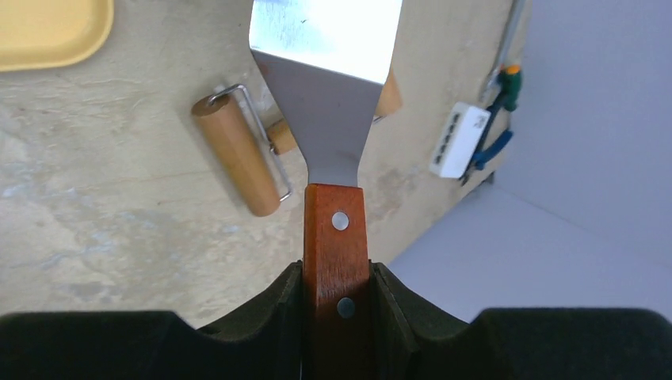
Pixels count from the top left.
camera-to-spot at (175,82) distance ... 0.227 m
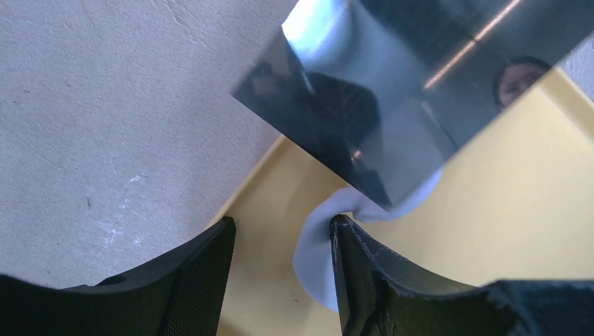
camera-to-spot at (571,77) distance ... 0.173 m
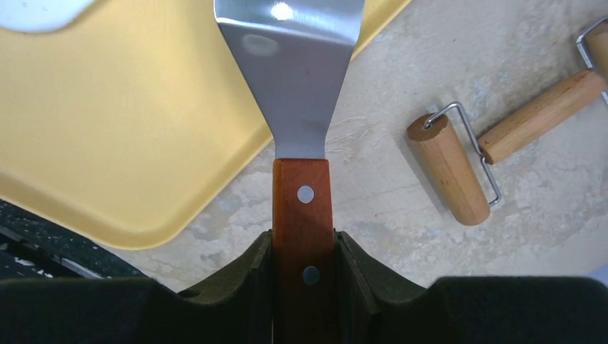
camera-to-spot at (373,192) distance ... 0.253 m
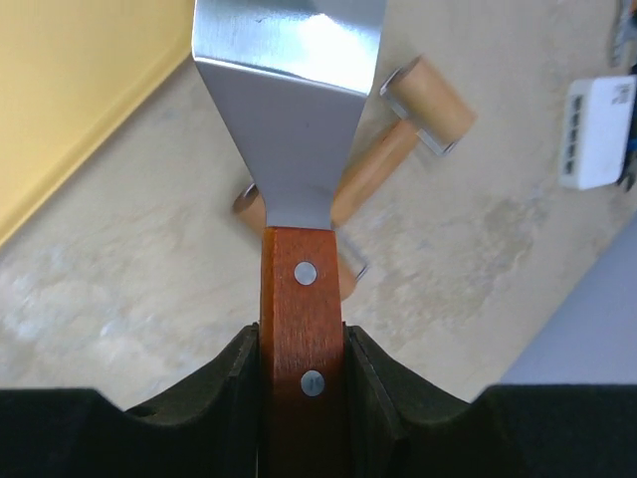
camera-to-spot at (148,155) distance ... 0.258 m
